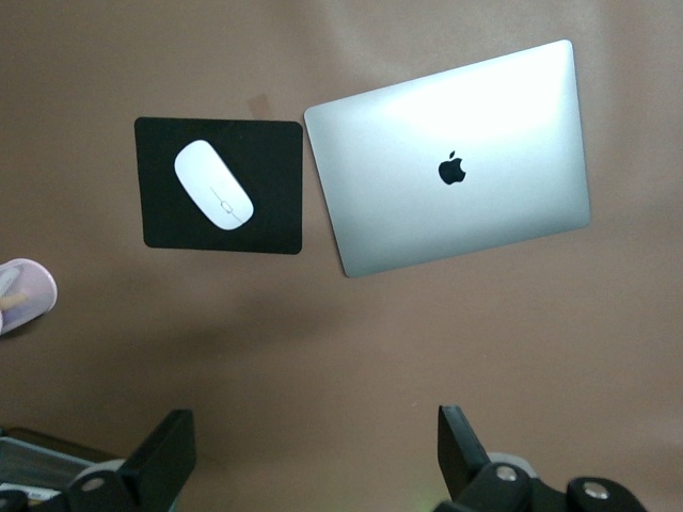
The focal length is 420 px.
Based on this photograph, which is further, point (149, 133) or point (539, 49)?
point (149, 133)

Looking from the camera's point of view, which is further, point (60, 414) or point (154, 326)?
point (60, 414)

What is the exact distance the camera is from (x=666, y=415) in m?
0.552

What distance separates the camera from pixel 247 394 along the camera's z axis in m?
0.583

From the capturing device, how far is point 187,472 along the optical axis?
14.3 centimetres

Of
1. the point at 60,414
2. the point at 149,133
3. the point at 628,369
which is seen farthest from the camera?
the point at 60,414

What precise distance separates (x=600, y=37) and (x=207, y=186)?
0.466 m

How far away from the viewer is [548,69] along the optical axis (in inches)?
17.74

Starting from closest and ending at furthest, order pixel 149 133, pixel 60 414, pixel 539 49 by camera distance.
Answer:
pixel 539 49 < pixel 149 133 < pixel 60 414

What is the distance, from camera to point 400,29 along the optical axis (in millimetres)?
452

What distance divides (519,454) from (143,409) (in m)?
0.545

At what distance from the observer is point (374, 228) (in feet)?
1.663

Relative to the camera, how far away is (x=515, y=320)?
1.742 feet

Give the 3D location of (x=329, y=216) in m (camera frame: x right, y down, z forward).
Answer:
(-0.019, -0.055, 0.511)

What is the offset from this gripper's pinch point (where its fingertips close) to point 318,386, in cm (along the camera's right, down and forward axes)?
(-2.6, 11.3, 40.9)

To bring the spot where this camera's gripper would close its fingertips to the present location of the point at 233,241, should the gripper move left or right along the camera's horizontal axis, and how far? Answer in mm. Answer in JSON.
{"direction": "left", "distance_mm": 132}

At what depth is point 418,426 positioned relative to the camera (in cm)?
58.0

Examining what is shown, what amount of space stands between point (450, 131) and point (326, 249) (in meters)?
0.203

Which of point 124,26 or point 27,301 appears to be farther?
point 27,301

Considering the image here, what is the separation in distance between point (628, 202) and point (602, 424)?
0.997ft

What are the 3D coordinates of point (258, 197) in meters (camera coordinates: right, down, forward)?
(-0.106, -0.077, 0.508)

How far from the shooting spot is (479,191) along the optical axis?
48.8cm

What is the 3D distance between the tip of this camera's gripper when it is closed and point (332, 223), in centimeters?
36.0

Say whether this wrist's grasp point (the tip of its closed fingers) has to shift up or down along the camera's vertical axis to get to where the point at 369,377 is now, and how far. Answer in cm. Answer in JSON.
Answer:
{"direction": "down", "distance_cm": 9.7}

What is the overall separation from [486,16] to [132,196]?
0.465 metres

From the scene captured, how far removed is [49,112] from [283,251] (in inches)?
12.93

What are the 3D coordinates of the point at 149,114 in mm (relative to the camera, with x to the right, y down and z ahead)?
(-233, -175, 491)
